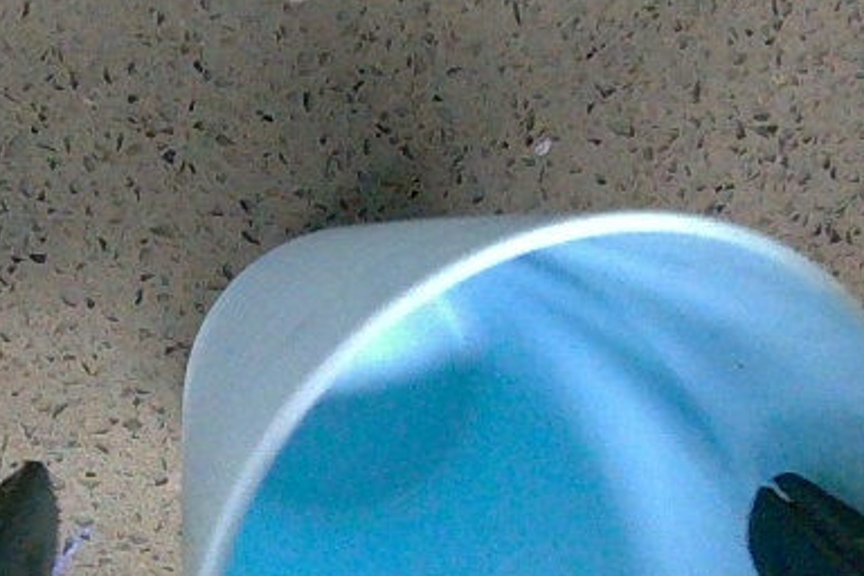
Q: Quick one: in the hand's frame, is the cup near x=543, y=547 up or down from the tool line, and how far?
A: 3.2 centimeters down
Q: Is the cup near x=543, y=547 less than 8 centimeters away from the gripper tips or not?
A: yes
